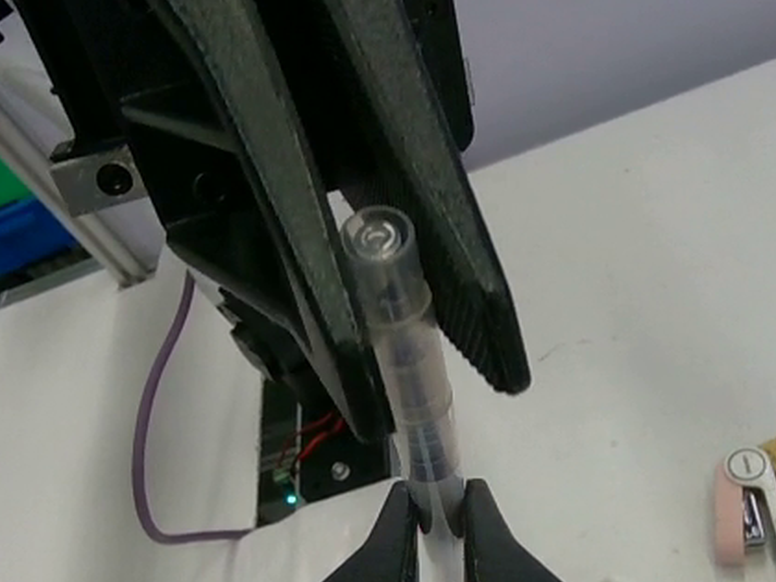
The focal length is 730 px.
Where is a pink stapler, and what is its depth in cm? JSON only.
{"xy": [747, 496], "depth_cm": 41.6}
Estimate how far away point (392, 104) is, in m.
0.07
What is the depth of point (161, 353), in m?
0.68
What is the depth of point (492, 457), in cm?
51.5
